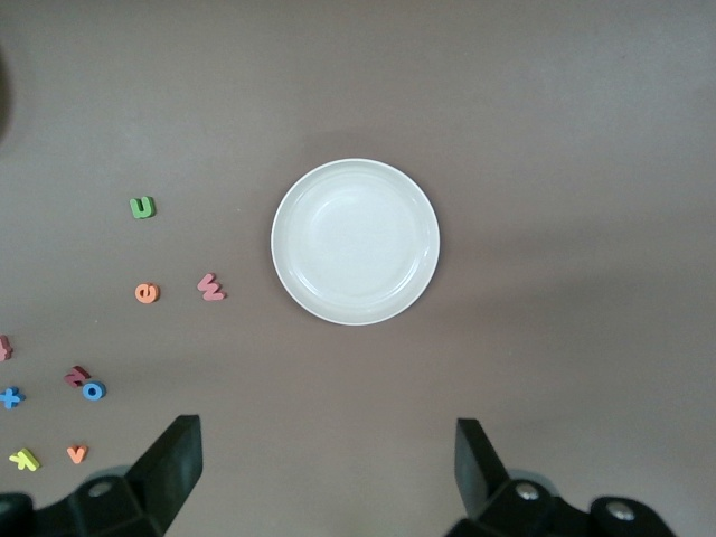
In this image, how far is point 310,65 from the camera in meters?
0.492

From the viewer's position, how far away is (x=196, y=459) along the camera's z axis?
0.145m

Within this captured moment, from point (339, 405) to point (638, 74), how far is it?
1.784 feet

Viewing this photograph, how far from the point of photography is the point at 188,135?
50.8 cm

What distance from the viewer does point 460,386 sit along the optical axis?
57.6 centimetres

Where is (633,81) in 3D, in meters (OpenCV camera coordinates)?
(0.315, -0.219, 0.495)

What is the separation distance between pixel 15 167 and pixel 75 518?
57.5 centimetres

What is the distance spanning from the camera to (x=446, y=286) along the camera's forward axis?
1.794 ft

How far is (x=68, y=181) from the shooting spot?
51.9 centimetres

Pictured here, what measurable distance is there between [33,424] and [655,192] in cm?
86.7

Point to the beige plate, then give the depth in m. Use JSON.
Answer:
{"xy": [356, 242], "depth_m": 0.530}

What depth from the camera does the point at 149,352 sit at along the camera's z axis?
0.567m

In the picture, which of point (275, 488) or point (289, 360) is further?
point (275, 488)

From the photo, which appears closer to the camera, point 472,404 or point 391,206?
point 391,206

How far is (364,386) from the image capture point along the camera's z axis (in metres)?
0.576

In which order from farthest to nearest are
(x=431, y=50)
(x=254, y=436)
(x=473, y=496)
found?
(x=254, y=436)
(x=431, y=50)
(x=473, y=496)

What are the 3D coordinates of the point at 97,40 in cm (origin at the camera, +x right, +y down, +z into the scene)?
(-29.8, -26.0, 48.6)

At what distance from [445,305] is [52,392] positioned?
53.9cm
